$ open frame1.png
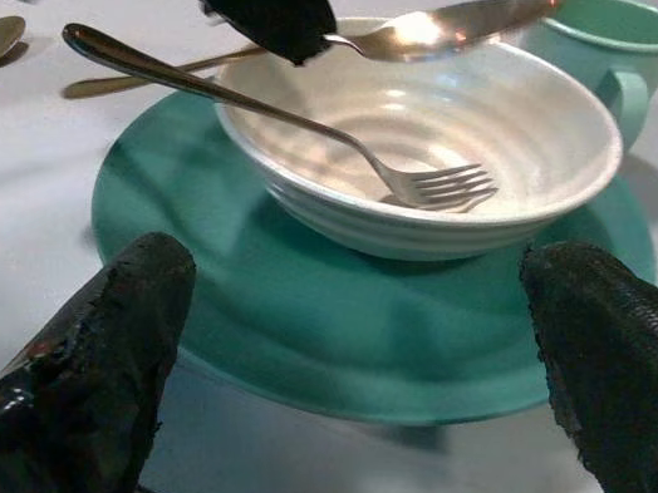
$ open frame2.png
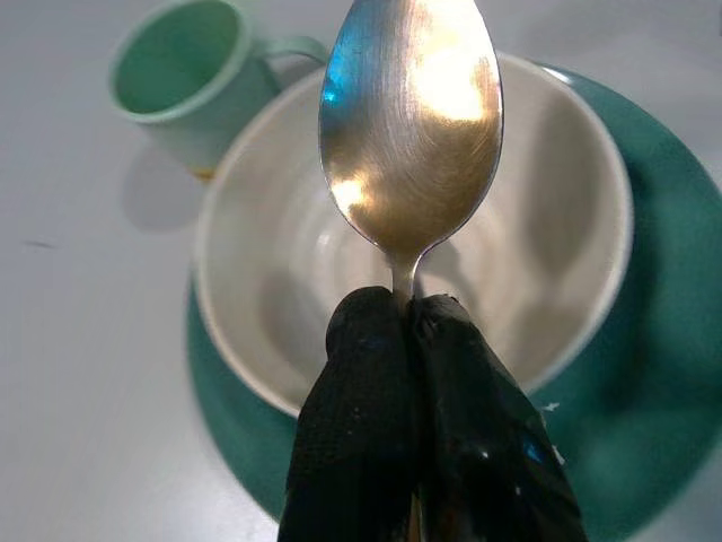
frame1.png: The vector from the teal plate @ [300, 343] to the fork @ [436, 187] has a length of 10.0 cm.
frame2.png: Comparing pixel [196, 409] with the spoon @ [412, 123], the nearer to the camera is the spoon @ [412, 123].
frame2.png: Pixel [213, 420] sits 21.1 cm from the camera.
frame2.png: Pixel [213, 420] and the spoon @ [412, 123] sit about 16.6 cm from each other.
